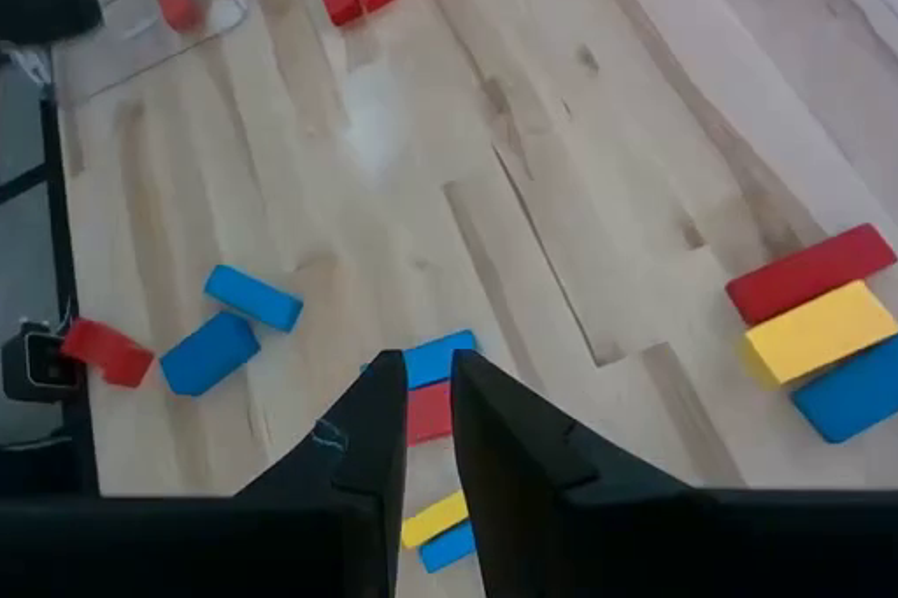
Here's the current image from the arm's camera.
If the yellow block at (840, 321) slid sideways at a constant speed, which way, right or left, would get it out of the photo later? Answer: Left.
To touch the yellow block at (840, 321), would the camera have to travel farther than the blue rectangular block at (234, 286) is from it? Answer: No.
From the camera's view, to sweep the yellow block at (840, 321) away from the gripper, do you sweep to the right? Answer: Yes.
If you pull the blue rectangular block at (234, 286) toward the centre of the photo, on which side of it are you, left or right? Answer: Right.
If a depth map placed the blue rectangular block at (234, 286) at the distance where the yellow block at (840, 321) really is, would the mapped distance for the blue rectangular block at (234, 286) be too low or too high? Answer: Too low.
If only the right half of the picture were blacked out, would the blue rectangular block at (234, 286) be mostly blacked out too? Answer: No.
